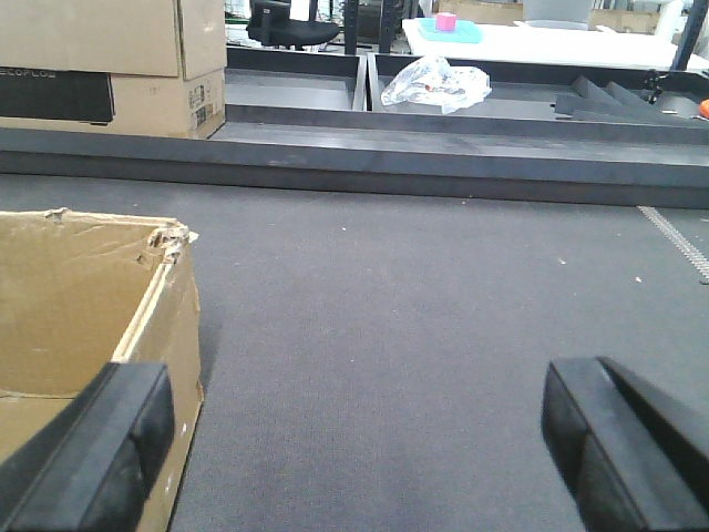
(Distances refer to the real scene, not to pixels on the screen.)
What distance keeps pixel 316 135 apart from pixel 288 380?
0.54 metres

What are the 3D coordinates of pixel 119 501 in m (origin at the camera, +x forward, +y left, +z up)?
(0.081, 0.034, -0.038)

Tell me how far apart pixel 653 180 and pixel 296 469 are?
2.684 feet

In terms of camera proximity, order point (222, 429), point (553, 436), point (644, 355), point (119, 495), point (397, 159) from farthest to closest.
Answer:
point (397, 159) > point (644, 355) > point (222, 429) > point (553, 436) > point (119, 495)

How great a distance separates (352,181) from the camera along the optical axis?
957 millimetres

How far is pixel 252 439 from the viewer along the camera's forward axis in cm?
49.5

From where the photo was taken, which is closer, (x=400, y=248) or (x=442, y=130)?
(x=400, y=248)

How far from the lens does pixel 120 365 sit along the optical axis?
0.11m

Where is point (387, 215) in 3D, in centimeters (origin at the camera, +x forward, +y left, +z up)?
(88.7, -5.6, 5.0)

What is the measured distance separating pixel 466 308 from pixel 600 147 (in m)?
0.58

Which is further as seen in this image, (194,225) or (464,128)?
(464,128)

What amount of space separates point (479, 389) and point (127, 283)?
354 millimetres

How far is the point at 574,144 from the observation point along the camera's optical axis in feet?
3.46

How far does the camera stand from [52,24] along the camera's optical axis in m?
0.77

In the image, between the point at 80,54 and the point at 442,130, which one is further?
the point at 442,130

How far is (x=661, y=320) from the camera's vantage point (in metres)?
0.68

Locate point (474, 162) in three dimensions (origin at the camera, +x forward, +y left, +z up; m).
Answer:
(0.937, -0.208, 0.144)

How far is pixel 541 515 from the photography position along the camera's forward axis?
0.45 m

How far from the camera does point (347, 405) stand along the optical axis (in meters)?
0.54

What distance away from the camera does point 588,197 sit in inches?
38.73

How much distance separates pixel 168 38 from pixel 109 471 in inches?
31.45

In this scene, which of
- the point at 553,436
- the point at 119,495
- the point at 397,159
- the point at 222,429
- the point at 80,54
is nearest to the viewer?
the point at 119,495

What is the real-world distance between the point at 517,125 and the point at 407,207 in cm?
29.1
